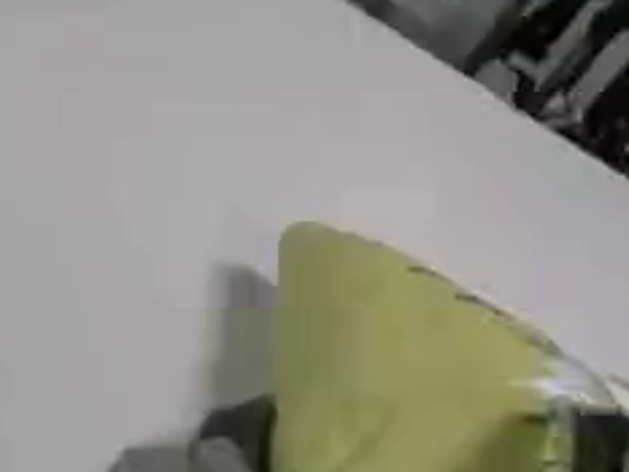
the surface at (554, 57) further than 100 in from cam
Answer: Nope.
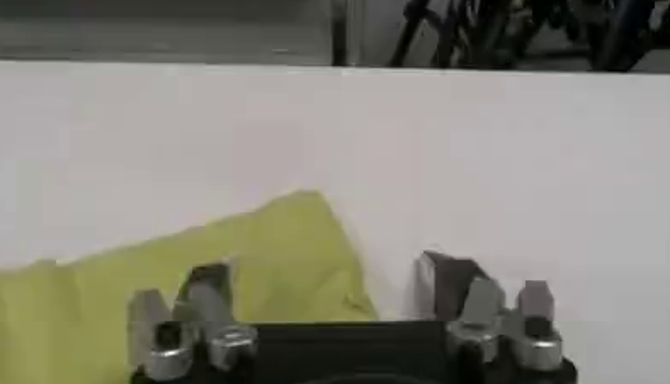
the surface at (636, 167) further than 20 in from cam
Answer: Nope.
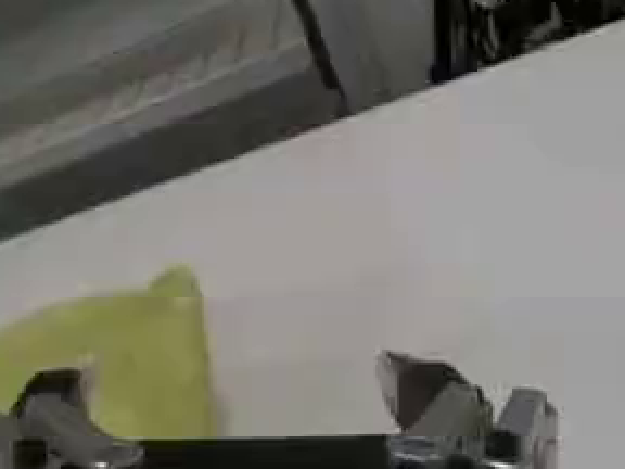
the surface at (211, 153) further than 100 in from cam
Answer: Nope.
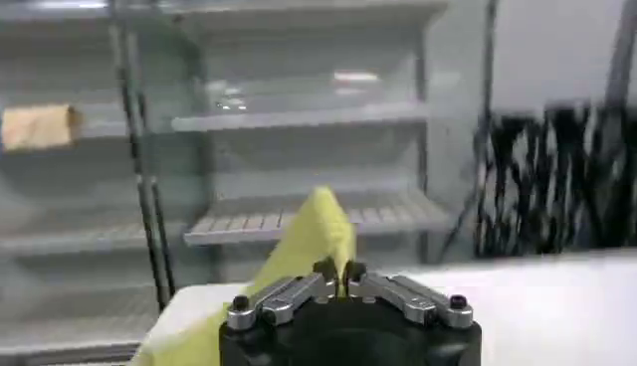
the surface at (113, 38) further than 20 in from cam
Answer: Yep.
